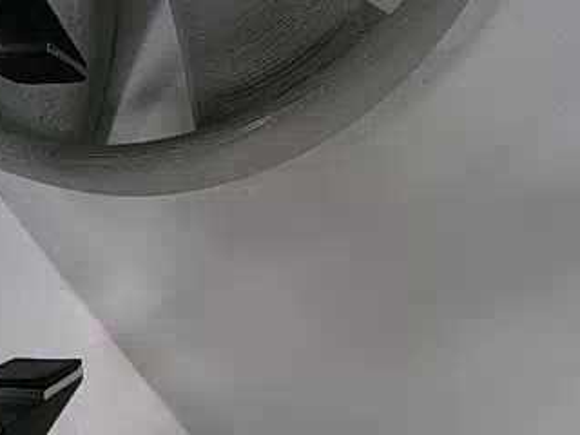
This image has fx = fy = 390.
**Between the wheel at pixel (267, 127) and pixel (17, 309), which is at greater depth?**
Pixel (17, 309)

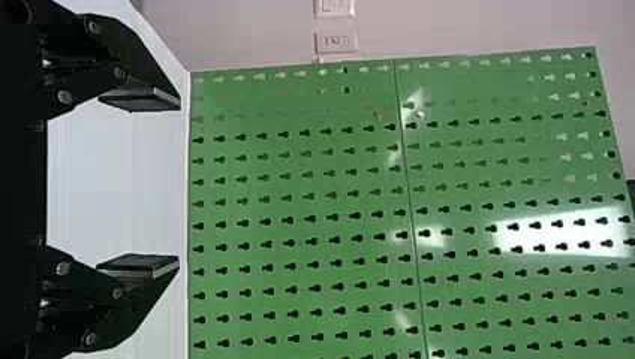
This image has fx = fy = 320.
**Between pixel (244, 253) and the wall plate at pixel (336, 41), which is at greater depth?**
The wall plate at pixel (336, 41)

